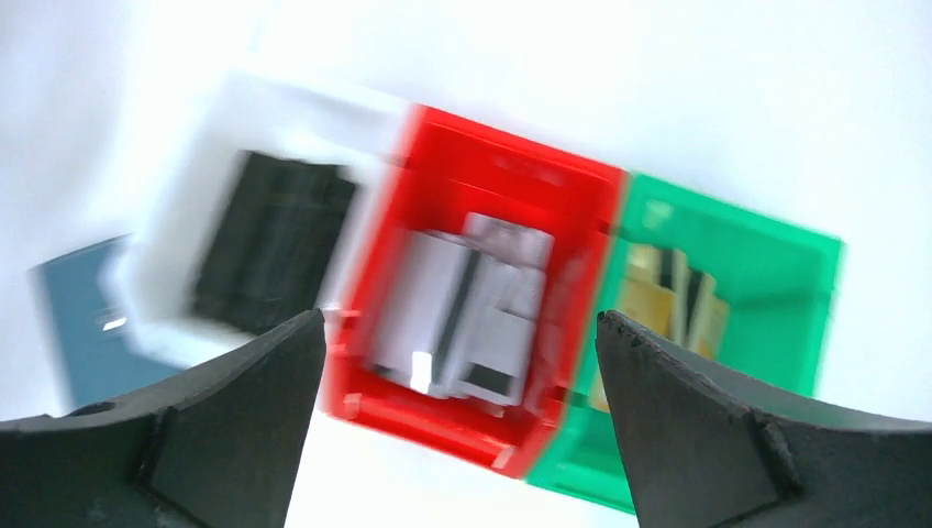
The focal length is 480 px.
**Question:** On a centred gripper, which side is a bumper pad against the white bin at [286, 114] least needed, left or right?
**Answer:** right

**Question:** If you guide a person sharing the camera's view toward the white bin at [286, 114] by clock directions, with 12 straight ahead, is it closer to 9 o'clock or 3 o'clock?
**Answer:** 9 o'clock

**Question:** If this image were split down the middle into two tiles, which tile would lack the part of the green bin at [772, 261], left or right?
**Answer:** left

